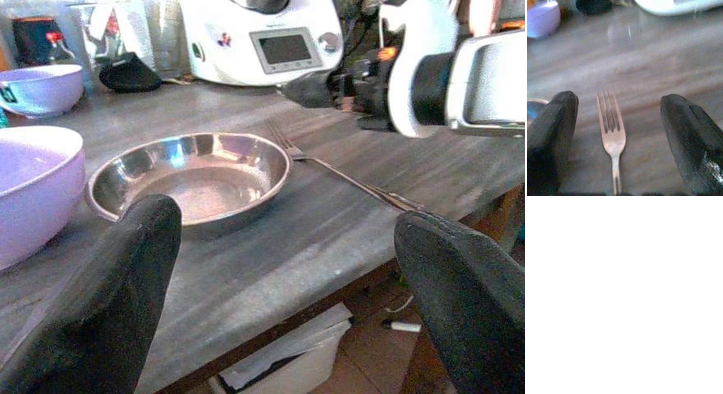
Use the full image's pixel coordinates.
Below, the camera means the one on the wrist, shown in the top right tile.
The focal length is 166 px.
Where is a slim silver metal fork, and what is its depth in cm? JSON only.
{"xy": [612, 134], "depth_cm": 14.5}
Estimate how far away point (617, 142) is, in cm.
13.8
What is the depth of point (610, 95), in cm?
19.0
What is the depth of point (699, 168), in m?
0.063
